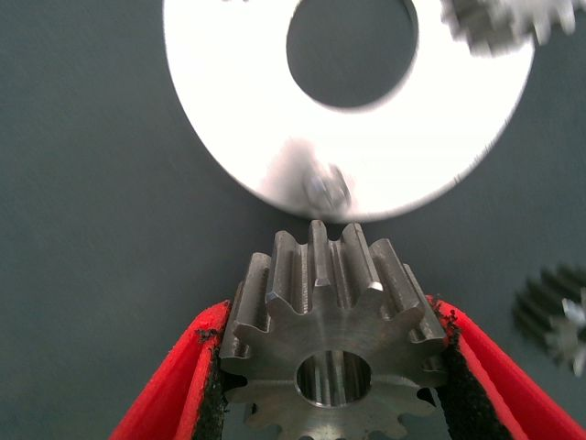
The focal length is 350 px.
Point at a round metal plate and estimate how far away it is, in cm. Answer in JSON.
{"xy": [401, 148], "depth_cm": 14.0}
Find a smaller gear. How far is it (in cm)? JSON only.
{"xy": [495, 27], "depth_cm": 10.7}
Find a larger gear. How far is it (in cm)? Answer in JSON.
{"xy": [334, 338], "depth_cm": 7.2}
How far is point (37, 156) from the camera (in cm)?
14.6
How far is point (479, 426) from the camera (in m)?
0.065
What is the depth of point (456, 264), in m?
0.162
